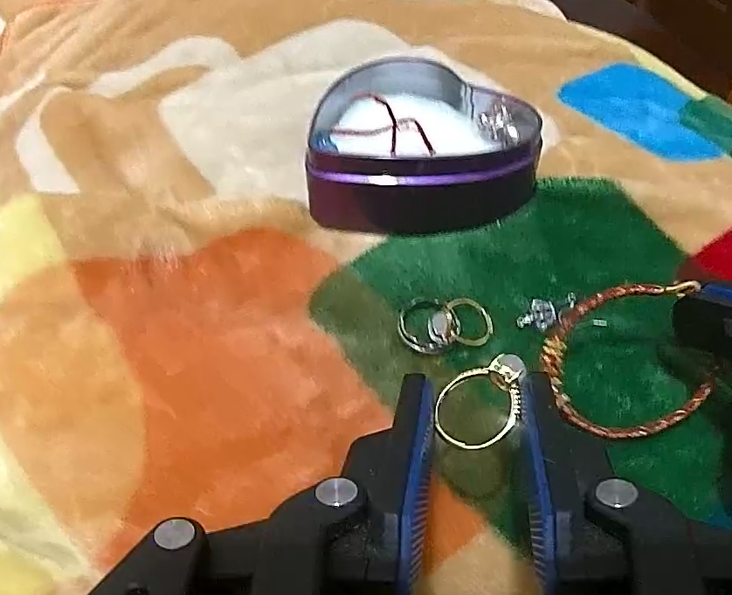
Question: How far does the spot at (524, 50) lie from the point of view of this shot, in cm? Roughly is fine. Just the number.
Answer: 31

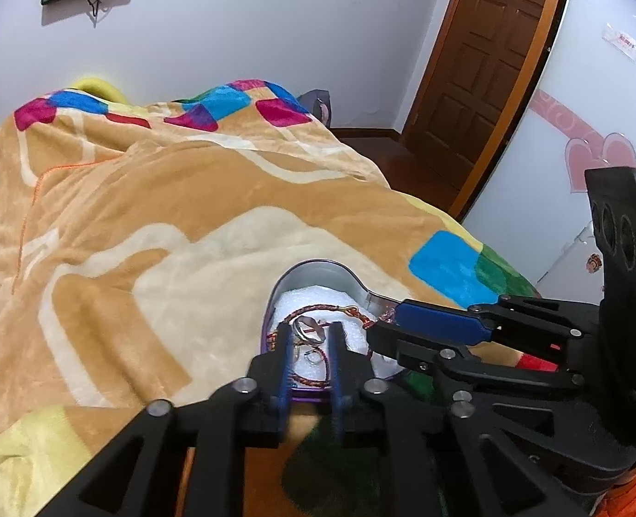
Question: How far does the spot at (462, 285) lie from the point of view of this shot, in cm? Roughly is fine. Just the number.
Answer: 24

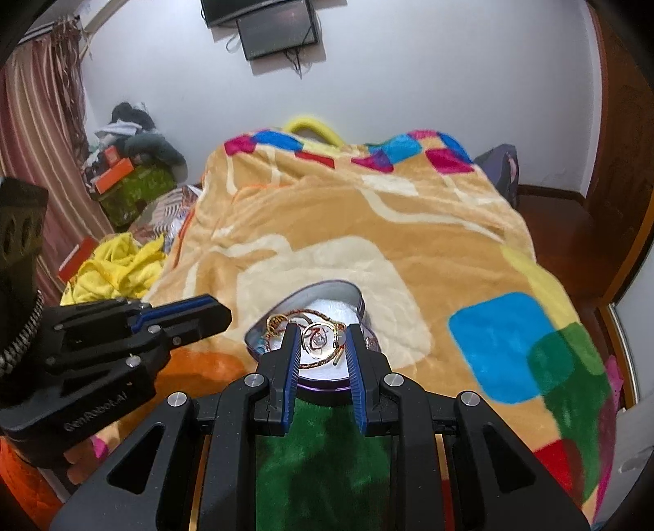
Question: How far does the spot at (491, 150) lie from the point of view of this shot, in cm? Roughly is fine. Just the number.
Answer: 105

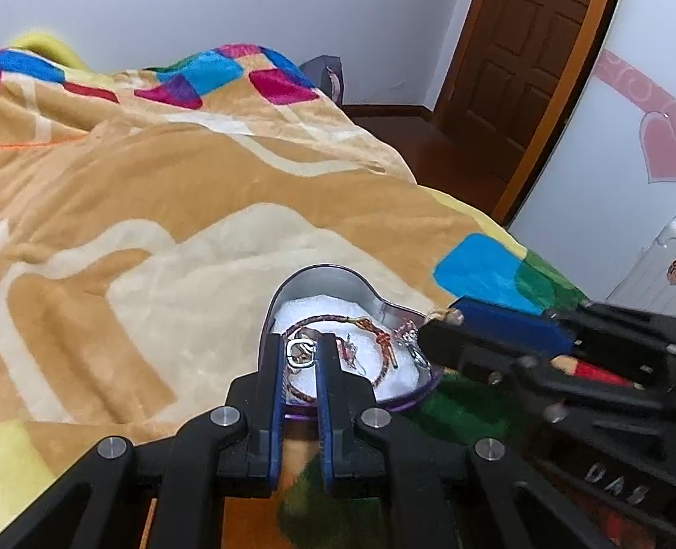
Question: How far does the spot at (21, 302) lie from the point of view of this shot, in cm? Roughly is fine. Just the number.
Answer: 16

